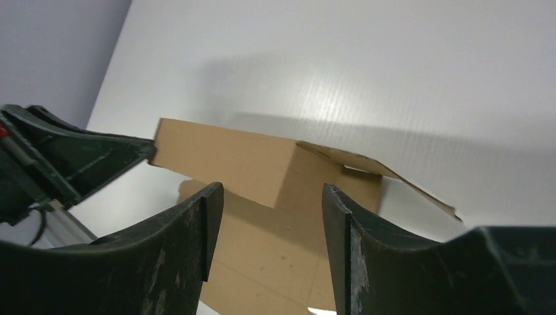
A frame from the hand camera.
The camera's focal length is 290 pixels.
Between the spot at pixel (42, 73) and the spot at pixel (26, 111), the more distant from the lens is the spot at pixel (42, 73).
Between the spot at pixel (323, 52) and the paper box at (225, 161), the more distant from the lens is the spot at pixel (323, 52).
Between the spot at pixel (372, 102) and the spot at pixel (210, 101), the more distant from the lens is the spot at pixel (210, 101).
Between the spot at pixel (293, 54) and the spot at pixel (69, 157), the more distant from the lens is the spot at pixel (293, 54).
